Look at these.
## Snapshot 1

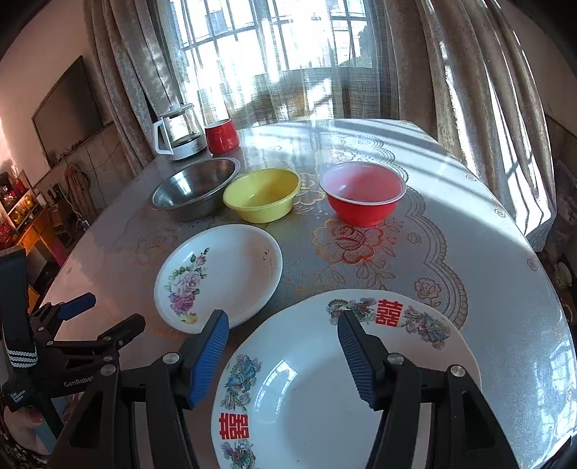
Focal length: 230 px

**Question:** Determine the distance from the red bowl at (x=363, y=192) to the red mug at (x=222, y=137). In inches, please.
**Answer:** 16 inches

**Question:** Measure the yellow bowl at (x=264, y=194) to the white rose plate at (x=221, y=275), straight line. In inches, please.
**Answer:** 7 inches

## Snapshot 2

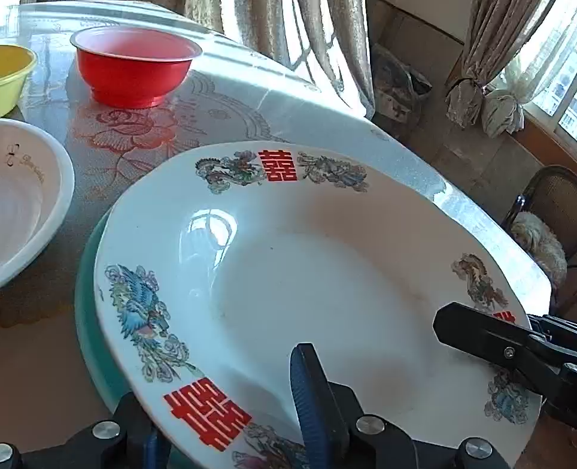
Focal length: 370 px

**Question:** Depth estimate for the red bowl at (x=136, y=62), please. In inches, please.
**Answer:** 9 inches

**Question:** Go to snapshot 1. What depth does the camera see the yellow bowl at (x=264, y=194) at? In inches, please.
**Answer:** 15 inches

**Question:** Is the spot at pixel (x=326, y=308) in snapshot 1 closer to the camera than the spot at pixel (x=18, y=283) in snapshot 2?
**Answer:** no

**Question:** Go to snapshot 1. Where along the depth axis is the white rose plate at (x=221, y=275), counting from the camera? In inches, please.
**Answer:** 10 inches

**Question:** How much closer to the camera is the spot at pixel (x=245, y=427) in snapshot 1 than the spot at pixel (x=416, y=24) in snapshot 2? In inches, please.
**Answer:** 70 inches

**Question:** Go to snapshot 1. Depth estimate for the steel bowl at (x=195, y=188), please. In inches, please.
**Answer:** 16 inches

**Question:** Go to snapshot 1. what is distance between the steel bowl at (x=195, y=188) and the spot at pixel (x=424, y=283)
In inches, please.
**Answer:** 16 inches

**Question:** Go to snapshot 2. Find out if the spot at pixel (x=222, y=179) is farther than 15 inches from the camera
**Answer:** no

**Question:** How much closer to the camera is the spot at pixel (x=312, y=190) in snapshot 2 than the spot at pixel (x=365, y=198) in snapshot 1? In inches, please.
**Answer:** 5 inches

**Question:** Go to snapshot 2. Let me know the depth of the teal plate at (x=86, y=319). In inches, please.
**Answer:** 5 inches

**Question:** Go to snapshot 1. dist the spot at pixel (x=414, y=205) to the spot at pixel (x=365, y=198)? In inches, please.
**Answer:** 3 inches

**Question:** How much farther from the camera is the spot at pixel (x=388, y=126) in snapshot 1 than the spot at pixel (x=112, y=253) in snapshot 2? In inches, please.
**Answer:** 20 inches

